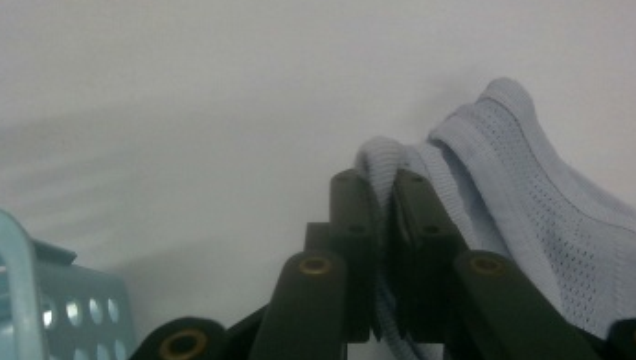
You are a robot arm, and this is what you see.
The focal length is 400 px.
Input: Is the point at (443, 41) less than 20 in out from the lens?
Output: Yep
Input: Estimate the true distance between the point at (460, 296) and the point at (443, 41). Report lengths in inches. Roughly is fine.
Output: ~8 in
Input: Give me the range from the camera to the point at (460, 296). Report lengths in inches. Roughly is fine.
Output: ~3 in
